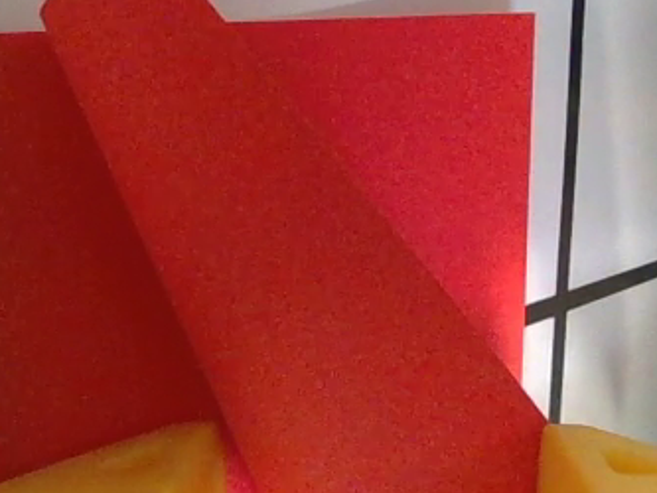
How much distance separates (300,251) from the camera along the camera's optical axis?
81mm

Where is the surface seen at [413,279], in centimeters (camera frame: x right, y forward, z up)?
(0.9, 8.4, -0.3)

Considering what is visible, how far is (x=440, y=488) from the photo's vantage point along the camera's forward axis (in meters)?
0.089

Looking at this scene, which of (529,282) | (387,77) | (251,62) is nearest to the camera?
(251,62)

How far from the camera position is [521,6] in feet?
0.400

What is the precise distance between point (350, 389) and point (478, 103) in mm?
52

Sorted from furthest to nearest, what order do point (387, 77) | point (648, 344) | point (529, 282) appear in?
point (648, 344)
point (529, 282)
point (387, 77)

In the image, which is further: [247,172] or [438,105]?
[438,105]

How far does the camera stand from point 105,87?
0.076m

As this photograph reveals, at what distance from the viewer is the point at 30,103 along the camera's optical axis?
3.01 inches

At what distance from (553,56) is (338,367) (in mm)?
74

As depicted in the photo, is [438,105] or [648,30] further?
[648,30]

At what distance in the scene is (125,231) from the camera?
85mm

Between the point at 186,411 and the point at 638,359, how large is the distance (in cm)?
11.2

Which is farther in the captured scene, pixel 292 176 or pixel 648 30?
pixel 648 30

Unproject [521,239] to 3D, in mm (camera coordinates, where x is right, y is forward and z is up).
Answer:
(32, 130, 1)

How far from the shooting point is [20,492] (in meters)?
0.077

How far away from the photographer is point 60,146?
3.11 inches

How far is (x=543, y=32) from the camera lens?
4.98 inches

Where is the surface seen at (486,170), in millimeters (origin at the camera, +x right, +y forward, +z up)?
(25, 120, 12)
